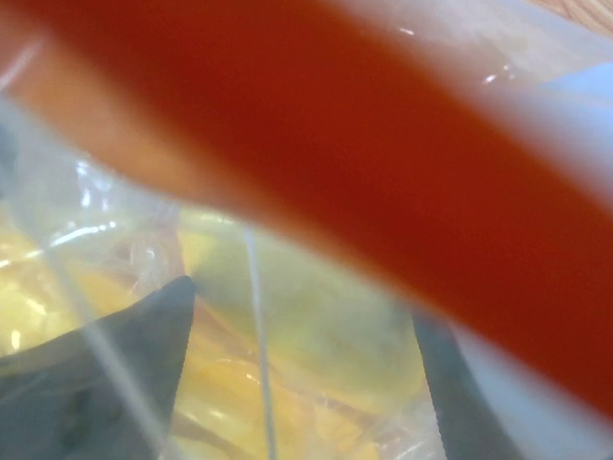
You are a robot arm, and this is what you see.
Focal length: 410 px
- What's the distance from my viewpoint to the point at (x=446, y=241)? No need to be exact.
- Roughly 20 cm.
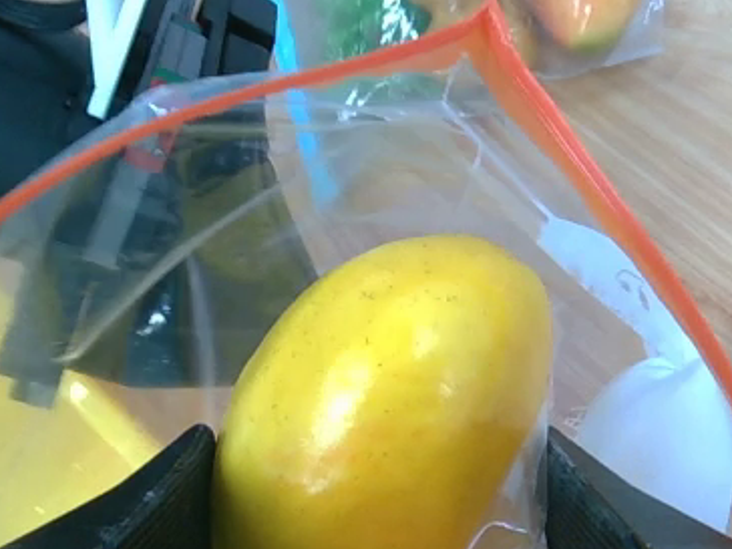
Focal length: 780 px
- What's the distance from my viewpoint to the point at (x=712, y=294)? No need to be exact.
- Roughly 33 cm.
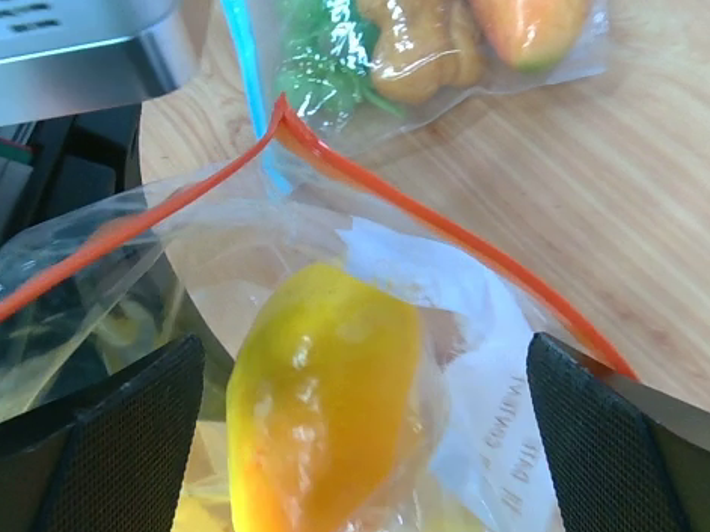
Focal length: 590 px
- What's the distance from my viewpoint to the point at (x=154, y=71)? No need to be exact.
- Roughly 8 cm.
